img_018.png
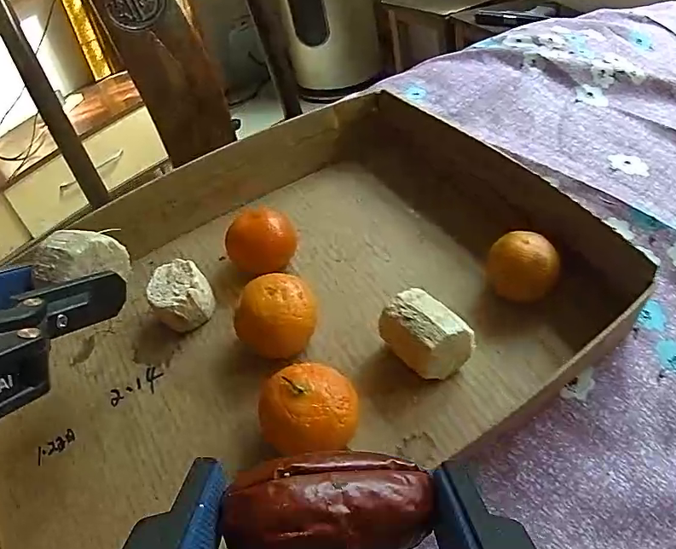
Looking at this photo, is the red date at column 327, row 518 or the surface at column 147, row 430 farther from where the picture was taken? surface at column 147, row 430
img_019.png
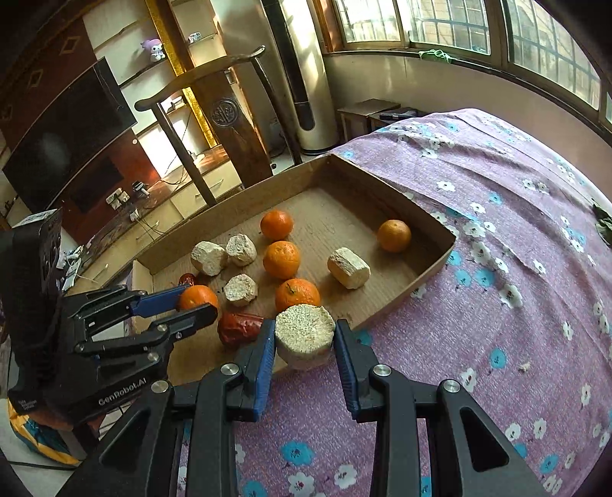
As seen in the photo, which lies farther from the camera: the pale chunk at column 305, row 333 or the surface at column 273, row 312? surface at column 273, row 312
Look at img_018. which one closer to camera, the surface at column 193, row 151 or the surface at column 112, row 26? surface at column 112, row 26
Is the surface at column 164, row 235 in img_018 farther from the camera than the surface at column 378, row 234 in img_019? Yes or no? yes
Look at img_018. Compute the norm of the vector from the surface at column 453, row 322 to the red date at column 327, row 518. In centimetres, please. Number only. 11.2
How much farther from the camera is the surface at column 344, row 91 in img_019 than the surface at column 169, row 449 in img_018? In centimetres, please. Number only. 130.4
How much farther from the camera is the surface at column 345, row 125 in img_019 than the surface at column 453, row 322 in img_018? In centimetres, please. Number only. 118.0
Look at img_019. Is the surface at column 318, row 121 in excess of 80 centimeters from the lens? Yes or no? yes
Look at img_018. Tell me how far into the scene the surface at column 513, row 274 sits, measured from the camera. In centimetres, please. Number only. 21.6
